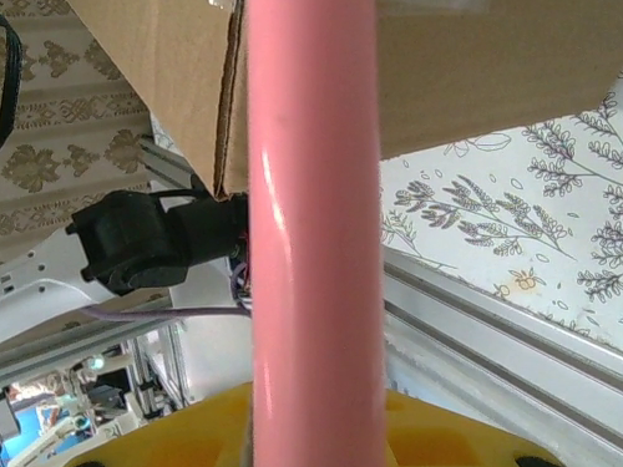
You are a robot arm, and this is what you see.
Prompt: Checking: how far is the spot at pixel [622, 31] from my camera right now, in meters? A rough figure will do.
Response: 0.16

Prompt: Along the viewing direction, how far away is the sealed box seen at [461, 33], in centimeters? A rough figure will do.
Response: 12

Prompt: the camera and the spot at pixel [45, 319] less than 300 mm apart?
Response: No.

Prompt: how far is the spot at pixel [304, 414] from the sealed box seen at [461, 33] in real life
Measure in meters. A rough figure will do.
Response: 0.10

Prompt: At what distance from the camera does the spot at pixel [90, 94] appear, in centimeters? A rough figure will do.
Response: 68

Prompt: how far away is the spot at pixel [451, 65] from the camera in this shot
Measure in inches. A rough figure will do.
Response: 5

